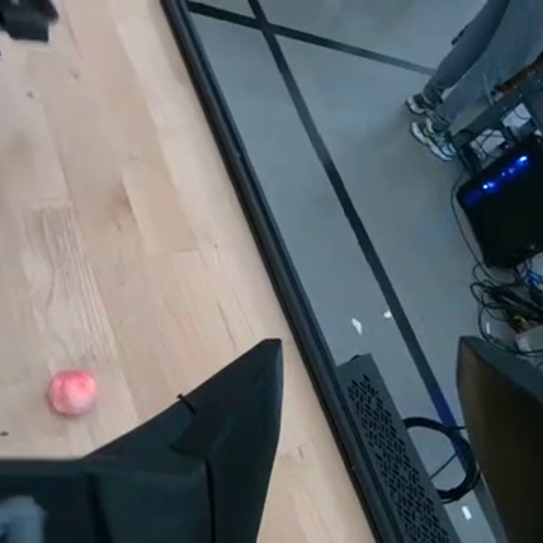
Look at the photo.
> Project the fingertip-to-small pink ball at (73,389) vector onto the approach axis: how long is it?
About 172 millimetres
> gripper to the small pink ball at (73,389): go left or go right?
Left
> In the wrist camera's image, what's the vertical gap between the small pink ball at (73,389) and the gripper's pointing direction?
125 millimetres down
